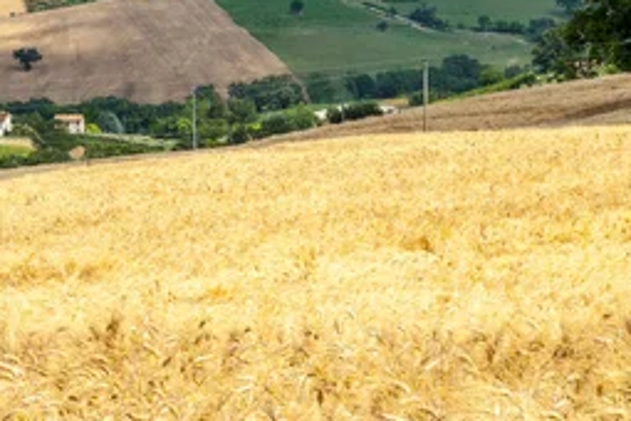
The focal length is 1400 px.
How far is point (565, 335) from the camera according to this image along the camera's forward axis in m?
9.52

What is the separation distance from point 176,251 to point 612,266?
627 cm

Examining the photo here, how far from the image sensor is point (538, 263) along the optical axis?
41.8ft

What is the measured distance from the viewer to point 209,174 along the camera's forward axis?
33.5 metres

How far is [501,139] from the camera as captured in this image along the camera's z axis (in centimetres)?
3781

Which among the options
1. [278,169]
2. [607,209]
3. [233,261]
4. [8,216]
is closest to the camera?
[233,261]

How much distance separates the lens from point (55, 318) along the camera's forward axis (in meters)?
11.1

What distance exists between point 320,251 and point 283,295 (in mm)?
4019

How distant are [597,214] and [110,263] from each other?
6150 millimetres

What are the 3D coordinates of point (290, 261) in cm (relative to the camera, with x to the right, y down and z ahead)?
(-25, 52, 1458)

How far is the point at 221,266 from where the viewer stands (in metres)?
14.9

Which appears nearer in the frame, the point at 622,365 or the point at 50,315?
the point at 622,365

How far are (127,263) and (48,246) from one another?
15.8 ft

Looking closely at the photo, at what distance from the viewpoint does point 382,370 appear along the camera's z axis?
28.8 ft

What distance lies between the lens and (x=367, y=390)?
27.6 ft

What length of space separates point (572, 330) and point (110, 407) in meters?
3.14

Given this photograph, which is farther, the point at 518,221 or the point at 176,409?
the point at 518,221

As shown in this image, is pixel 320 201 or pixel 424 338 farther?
pixel 320 201

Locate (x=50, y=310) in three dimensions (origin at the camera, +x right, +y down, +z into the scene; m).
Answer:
(-2.15, 0.81, 11.59)

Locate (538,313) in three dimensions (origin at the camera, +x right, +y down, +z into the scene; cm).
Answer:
(158, 73, 992)

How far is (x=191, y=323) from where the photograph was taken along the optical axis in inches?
416

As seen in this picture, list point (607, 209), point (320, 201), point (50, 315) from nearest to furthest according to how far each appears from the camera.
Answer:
point (50, 315) → point (607, 209) → point (320, 201)

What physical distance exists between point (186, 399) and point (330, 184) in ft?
61.9
